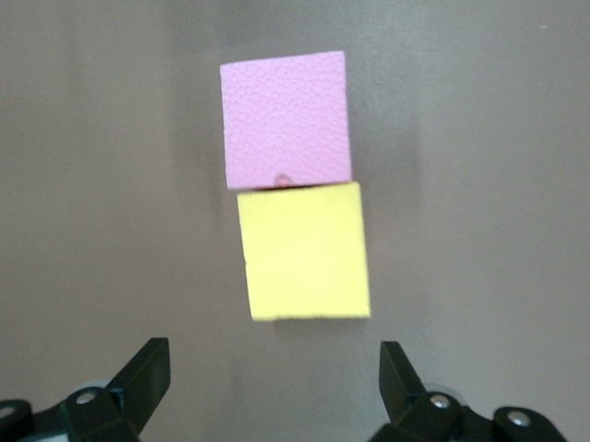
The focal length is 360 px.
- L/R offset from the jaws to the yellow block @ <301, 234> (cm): right by 1.2
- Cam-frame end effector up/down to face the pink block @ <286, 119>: up
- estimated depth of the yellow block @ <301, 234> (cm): 17.2
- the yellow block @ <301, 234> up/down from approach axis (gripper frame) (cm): up by 5.7
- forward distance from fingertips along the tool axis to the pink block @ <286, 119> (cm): 1.2
